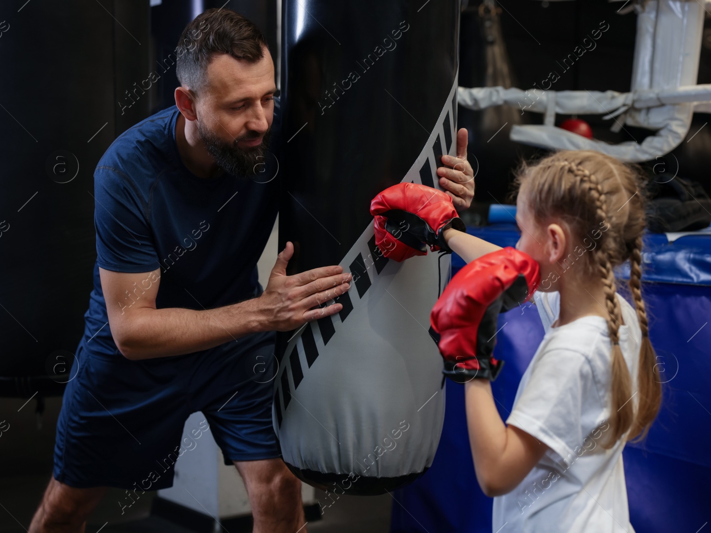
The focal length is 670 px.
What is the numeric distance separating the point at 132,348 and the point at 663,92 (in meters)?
1.90

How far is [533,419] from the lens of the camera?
83cm

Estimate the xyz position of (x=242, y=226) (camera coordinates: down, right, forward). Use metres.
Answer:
(-0.08, -0.23, 1.39)

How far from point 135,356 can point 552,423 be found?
83 centimetres

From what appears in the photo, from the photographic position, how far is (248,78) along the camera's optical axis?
1211 millimetres

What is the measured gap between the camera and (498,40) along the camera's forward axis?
279 cm

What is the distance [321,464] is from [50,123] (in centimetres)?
102

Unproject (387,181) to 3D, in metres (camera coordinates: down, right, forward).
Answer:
(-0.14, 0.05, 1.07)

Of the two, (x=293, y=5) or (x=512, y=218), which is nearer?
(x=293, y=5)

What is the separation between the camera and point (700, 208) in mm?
1926

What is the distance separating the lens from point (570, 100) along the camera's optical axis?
2.47m

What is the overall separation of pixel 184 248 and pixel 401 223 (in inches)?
21.0

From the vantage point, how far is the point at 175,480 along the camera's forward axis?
2.28 meters

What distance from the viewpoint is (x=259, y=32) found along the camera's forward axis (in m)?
1.27

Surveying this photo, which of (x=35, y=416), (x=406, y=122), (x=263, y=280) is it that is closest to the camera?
(x=406, y=122)

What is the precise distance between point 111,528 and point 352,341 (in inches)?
61.1

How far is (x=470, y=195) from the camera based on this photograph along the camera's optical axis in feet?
3.94

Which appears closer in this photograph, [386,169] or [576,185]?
[576,185]

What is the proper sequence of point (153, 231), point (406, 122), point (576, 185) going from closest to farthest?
point (576, 185), point (406, 122), point (153, 231)

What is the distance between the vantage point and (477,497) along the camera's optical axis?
6.10 ft

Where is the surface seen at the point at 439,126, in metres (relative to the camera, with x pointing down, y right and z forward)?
(-0.23, 0.14, 1.12)

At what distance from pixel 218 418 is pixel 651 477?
1.01 metres

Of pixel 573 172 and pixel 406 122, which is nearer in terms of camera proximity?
pixel 573 172
